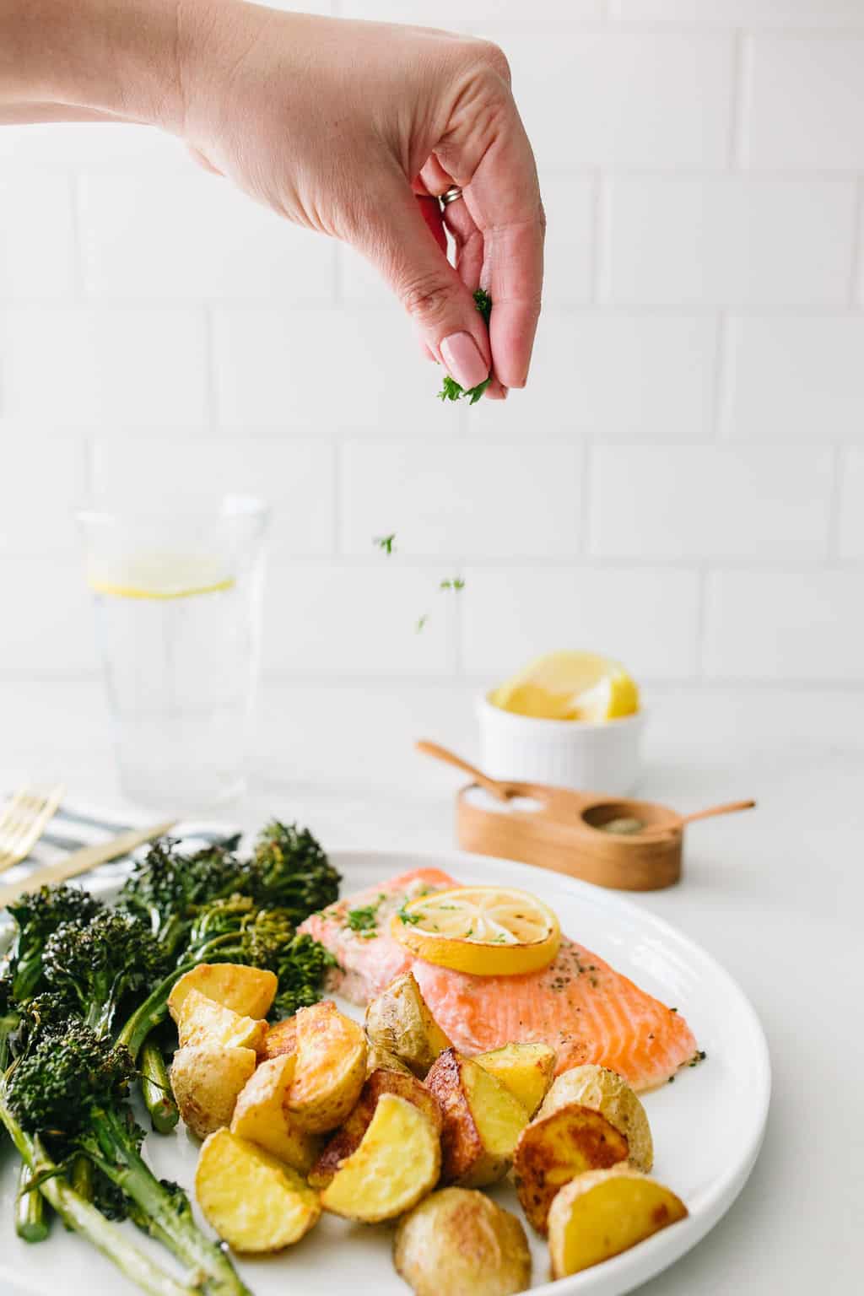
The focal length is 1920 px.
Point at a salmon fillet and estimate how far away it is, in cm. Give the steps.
Position in the image: (510, 1001)
Edges: (305, 923), (693, 1055)
Span in the image = sqrt((693 - 305)^2 + (1055 - 923)^2) = 410 px
Real span: about 14.3 cm
Depth = focal length * real span / span in the image = 1920 * 14.3 / 410 = 67.0 cm
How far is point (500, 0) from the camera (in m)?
0.90
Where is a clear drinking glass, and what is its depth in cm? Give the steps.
Position in the image: (179, 645)
Edges: (176, 510), (184, 812)
Span in the image = sqrt((184 - 176)^2 + (812 - 510)^2) = 302 px
Real span: about 13.4 cm
Depth = focal length * real span / span in the image = 1920 * 13.4 / 302 = 85.2 cm
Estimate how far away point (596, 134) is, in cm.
91.6
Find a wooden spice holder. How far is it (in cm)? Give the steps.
Position in the image: (575, 829)
Edges: (456, 807), (754, 804)
Span in the image = sqrt((754 - 456)^2 + (807 - 804)^2) = 298 px
Real span: about 12.4 cm
Depth = focal length * real span / span in the image = 1920 * 12.4 / 298 = 79.9 cm
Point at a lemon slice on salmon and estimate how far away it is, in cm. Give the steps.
Position in the image: (479, 931)
Edges: (390, 924), (559, 936)
Span in the image = sqrt((559 - 390)^2 + (936 - 924)^2) = 169 px
Real span: about 6.1 cm
Depth = focal length * real span / span in the image = 1920 * 6.1 / 169 = 69.3 cm
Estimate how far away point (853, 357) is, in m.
0.95
